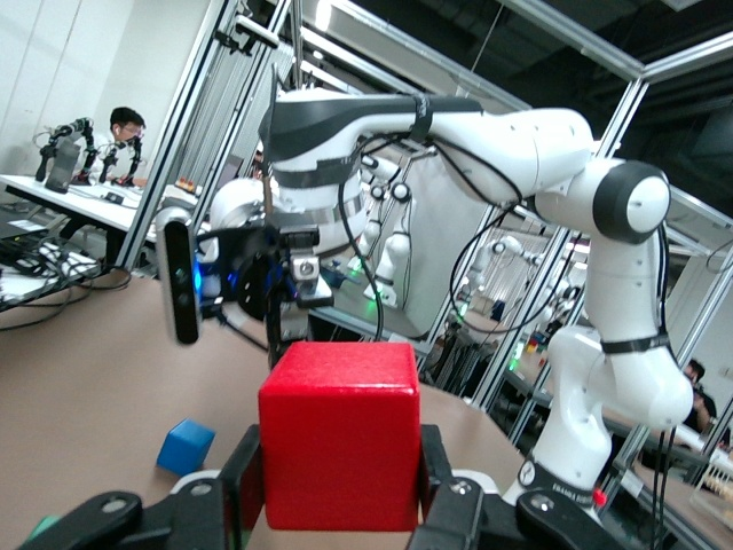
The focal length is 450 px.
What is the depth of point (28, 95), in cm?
285.9
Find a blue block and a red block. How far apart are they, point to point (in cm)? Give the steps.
Blue block: pixel (187, 444), depth ≈ 57.5 cm
Red block: pixel (339, 401), depth ≈ 13.8 cm
Offset in the image plane ≈ 28.9 cm
Depth offset = 57.5 - 13.8 = 43.7 cm
Total distance = √(offset in the image plane² + depth offset²) = √(28.9² + 43.7²) = 52.4 cm
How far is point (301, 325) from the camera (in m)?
0.46
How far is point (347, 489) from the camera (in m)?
0.14
